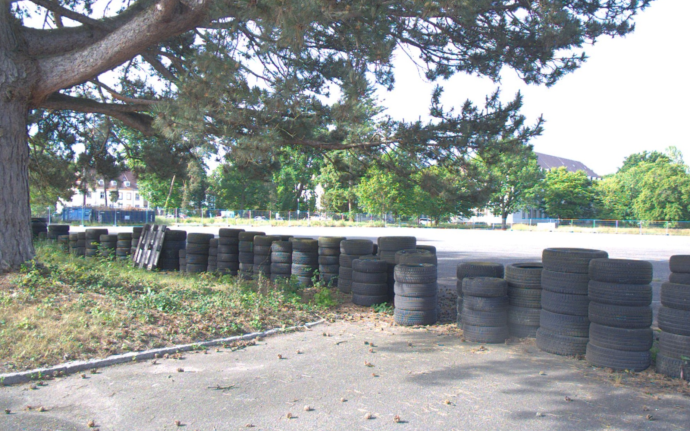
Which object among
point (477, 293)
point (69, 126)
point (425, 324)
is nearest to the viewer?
point (477, 293)

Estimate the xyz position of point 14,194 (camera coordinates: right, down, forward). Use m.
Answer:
(-4.72, -0.28, 8.69)

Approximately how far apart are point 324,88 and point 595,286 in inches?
390

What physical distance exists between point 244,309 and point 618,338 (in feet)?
15.7

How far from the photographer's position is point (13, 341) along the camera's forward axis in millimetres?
6102

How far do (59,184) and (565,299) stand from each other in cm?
1340

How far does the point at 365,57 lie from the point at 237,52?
1538 mm

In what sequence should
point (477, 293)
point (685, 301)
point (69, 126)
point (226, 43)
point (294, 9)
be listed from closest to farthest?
point (294, 9) → point (226, 43) → point (685, 301) → point (477, 293) → point (69, 126)

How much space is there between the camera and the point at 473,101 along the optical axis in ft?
37.9

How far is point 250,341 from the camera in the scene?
283 inches

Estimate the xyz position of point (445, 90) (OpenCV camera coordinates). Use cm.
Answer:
(184, -216, 1091)

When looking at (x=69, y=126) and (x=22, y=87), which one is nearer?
(x=22, y=87)

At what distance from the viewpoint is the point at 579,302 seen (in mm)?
6760

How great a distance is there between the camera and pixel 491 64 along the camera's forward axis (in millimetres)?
9804

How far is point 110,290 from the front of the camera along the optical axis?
28.9ft

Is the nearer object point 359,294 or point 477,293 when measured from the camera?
point 477,293

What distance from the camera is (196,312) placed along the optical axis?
7.77 metres

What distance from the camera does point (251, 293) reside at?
10547 millimetres

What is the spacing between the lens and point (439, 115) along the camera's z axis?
11.6 metres

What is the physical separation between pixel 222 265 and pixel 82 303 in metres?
6.54

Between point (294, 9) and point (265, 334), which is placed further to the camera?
point (265, 334)

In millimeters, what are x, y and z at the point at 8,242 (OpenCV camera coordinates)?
(-4760, 365, 8602)

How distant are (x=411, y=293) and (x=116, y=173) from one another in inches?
429
